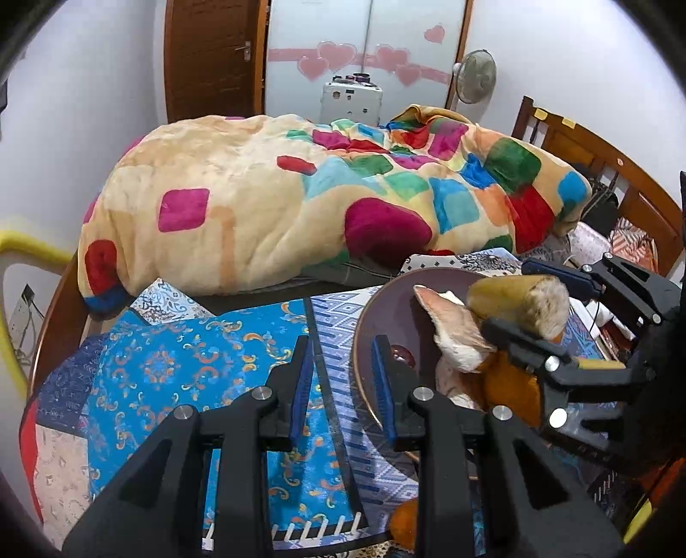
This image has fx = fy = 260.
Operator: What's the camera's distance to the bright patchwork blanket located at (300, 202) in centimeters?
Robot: 40.7 cm
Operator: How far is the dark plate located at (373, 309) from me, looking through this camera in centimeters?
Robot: 20.8 cm
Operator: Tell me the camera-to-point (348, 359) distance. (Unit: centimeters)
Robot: 19.4 cm
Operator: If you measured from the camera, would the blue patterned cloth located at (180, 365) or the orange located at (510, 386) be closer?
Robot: the orange
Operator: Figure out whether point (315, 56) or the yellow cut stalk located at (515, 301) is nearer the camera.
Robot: the yellow cut stalk located at (515, 301)
